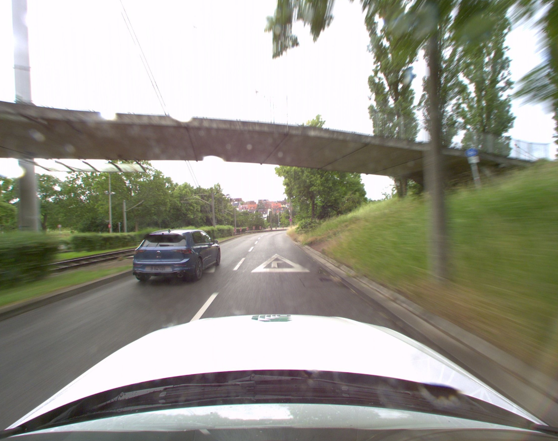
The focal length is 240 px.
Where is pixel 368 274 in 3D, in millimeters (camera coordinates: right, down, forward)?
(2137, 1294, 5909)

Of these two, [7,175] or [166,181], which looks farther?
[166,181]

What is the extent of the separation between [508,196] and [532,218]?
124 cm

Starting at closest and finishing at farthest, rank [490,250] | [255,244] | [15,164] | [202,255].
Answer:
[490,250] → [202,255] → [15,164] → [255,244]

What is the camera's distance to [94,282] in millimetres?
6118

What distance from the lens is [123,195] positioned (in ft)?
142

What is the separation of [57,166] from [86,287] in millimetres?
10612

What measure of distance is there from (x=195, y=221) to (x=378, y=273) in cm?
6352

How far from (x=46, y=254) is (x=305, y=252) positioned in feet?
35.1

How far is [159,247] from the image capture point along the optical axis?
556cm

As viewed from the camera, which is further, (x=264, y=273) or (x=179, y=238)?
(x=264, y=273)

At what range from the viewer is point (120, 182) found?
42.5 meters

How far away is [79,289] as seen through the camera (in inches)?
214

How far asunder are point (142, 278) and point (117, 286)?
0.68 m

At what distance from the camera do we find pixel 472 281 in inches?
116

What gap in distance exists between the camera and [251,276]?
7.38 m

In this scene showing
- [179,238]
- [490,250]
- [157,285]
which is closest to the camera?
[490,250]

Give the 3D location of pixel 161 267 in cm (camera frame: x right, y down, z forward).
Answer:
(-269, 106, 536)

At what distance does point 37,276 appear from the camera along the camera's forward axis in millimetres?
6599

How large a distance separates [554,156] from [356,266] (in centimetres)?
1585

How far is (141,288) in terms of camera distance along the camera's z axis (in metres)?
5.42

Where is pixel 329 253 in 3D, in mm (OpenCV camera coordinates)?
(1748, 1152, 8594)

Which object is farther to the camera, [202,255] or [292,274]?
[292,274]
